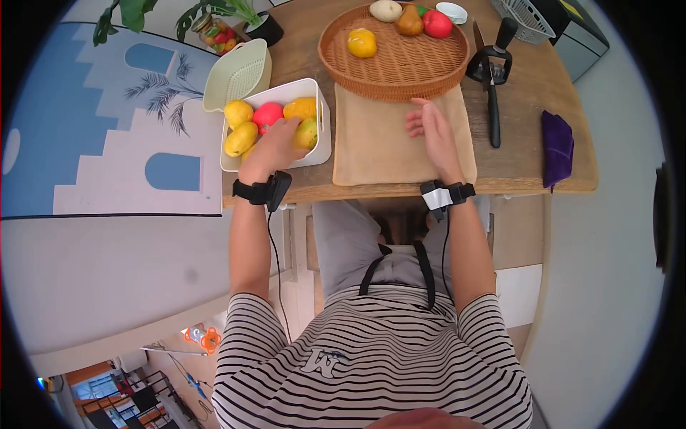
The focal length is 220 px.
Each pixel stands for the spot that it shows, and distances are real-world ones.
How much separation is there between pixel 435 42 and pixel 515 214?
105.3 cm

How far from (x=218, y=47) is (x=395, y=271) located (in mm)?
780

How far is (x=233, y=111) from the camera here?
0.41 m

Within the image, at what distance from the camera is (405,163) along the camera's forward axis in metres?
0.40

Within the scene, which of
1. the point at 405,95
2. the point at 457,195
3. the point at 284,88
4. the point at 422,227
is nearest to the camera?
the point at 457,195

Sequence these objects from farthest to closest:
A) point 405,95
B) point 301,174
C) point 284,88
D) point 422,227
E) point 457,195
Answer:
point 422,227
point 301,174
point 284,88
point 405,95
point 457,195

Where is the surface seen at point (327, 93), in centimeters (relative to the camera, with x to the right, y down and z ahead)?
(-1.9, -29.6, 46.4)

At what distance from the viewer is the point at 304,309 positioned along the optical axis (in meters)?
1.23

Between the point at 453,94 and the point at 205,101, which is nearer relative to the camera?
the point at 453,94

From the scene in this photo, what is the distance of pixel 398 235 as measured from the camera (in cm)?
104.5

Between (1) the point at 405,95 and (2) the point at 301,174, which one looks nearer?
(1) the point at 405,95

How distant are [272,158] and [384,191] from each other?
230mm

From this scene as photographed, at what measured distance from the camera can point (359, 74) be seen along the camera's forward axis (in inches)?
16.12

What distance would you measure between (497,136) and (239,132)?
55.6 cm

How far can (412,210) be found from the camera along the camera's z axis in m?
1.05

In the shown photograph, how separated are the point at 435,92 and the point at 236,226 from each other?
1.456ft

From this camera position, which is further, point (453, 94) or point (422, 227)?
point (422, 227)

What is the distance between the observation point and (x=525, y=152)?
340mm

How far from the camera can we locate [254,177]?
310 mm

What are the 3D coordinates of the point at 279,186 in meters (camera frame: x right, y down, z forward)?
(-0.099, -0.054, 0.373)

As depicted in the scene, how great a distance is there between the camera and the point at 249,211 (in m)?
0.32

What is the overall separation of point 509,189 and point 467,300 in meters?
0.25

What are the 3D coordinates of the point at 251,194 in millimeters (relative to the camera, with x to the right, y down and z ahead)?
(-127, -34, 312)
